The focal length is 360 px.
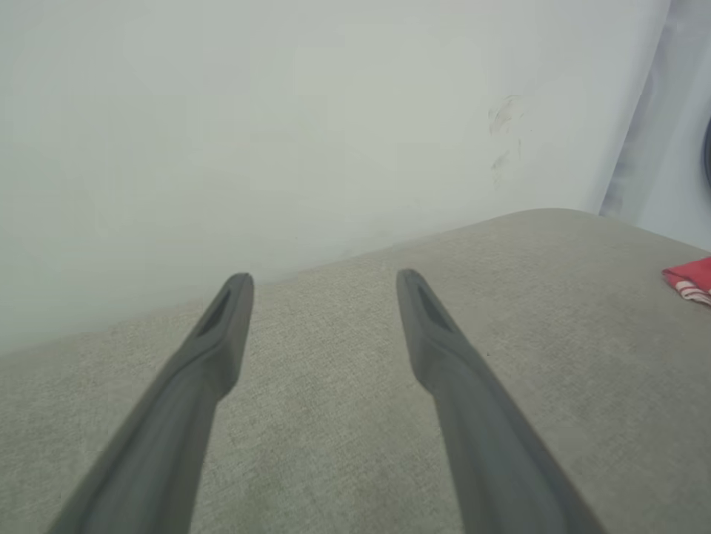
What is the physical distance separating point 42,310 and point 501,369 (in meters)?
0.48

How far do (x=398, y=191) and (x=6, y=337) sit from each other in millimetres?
560

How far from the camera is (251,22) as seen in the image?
1.282ft

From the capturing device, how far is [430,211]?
2.210ft

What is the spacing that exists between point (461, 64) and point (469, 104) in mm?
68

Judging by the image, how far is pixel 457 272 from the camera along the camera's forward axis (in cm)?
35.2

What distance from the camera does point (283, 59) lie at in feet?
1.40

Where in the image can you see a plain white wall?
(167, 148)

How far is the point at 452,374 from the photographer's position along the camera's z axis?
0.07 metres

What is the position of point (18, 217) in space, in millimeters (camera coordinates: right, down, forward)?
(-346, -50, 351)

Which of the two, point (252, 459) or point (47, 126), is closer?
point (252, 459)

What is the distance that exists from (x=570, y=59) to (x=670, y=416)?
0.72m

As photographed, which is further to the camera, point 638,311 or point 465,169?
point 465,169

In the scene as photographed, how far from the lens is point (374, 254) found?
15.70 inches

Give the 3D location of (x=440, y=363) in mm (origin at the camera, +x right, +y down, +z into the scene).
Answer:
(18, 20, 77)

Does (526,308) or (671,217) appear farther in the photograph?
(671,217)

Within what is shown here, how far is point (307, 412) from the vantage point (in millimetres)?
206

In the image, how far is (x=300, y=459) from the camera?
0.18 meters
